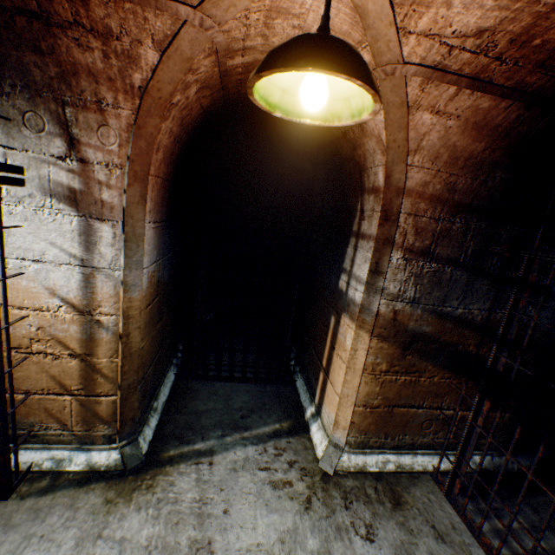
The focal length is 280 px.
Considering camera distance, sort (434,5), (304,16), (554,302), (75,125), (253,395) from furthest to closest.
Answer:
(253,395), (554,302), (75,125), (304,16), (434,5)

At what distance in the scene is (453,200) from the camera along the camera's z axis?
6.68 ft

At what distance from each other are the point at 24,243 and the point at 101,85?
3.57 feet

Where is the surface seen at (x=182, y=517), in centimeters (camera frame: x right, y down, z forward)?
(-66, 167, 193)

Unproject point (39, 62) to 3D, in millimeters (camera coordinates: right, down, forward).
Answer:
(-1231, -1110, 1436)

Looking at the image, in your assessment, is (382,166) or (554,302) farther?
(554,302)

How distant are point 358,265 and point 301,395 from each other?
185cm

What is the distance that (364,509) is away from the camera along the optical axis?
7.14 ft

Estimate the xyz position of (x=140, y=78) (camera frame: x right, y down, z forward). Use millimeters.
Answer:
(-742, -1075, 1499)

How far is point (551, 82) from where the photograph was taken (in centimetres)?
145

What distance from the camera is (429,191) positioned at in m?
1.99

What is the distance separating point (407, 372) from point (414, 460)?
0.92m

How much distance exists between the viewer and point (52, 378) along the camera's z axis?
6.59 feet

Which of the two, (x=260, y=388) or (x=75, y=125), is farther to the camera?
(x=260, y=388)

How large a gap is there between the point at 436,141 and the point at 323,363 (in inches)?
87.1

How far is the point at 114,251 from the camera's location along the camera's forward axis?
6.12 feet

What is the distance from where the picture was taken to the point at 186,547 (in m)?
1.77

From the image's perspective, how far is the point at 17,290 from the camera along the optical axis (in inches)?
72.3

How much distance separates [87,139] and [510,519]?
3.63 m

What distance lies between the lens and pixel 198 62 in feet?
5.04

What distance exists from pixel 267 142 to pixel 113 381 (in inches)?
134

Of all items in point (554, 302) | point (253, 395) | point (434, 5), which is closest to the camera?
point (434, 5)
